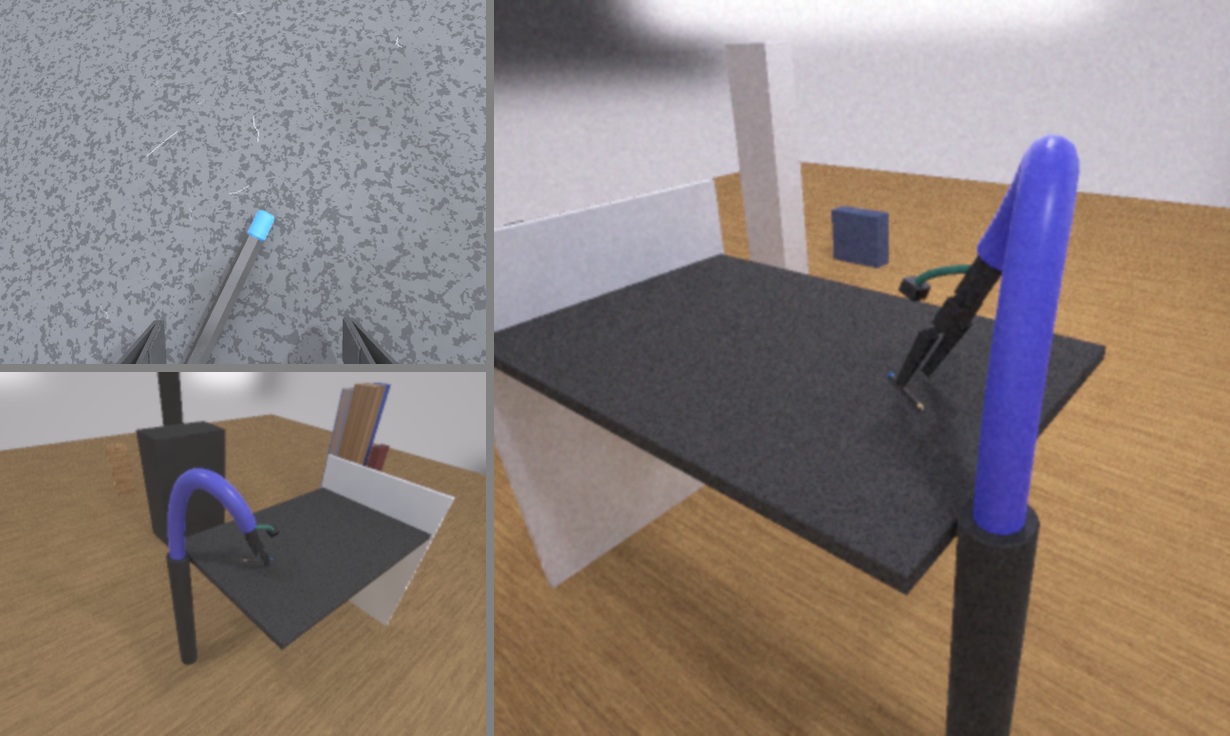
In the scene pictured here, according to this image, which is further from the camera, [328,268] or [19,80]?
[19,80]

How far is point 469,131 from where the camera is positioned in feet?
0.472

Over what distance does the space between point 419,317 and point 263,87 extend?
12.8cm

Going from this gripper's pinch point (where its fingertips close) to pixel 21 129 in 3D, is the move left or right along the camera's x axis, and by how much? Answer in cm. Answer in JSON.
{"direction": "left", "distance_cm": 13.7}

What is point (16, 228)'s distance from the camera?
0.171m

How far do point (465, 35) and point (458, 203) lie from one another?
0.088m

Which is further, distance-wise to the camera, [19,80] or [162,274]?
[19,80]

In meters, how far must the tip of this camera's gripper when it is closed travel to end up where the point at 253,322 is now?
0.016

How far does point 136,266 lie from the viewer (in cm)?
15.2

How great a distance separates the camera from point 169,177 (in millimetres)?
164

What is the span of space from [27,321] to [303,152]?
15.6 centimetres

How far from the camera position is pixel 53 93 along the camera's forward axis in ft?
0.644

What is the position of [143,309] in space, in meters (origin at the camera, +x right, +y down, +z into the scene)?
(-0.045, 0.058, 0.145)

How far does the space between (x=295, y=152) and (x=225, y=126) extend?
40mm

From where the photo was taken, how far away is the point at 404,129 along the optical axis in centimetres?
15.0

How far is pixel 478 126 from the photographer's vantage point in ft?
0.472

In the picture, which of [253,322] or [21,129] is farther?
[21,129]

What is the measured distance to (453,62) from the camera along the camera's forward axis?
15.6 centimetres

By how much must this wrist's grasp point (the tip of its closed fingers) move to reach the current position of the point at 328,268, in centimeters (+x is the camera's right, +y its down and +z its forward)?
(3.3, -2.2, 1.7)

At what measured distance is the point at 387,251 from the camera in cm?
13.5

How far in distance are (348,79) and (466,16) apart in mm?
68

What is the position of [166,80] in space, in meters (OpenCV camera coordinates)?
(-0.044, -0.059, 0.184)

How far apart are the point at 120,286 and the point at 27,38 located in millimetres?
184

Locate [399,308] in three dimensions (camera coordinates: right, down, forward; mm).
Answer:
(63, 51, 127)
